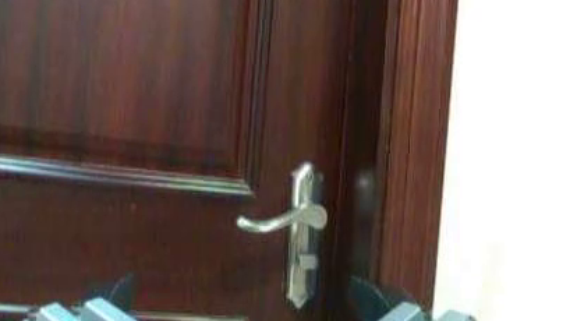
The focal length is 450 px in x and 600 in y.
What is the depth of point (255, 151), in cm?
59.1
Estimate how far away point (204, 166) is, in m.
0.582
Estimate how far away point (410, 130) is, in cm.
50.6
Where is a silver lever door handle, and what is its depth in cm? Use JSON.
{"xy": [312, 214], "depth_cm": 55.4}
